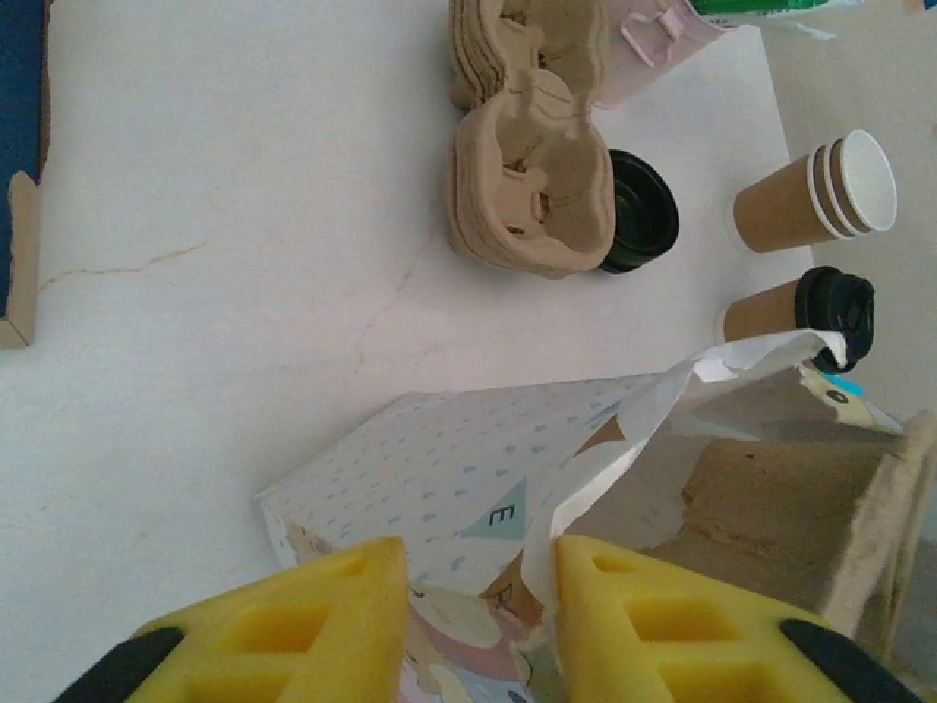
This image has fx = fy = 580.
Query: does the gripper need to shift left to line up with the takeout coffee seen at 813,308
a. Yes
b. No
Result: b
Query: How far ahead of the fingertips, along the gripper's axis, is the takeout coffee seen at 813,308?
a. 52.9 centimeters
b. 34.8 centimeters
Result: b
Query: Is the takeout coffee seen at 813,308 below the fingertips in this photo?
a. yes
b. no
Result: b
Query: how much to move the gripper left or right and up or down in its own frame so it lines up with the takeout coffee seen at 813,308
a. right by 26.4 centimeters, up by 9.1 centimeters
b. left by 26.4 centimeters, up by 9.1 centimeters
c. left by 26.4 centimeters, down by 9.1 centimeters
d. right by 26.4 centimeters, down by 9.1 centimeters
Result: d
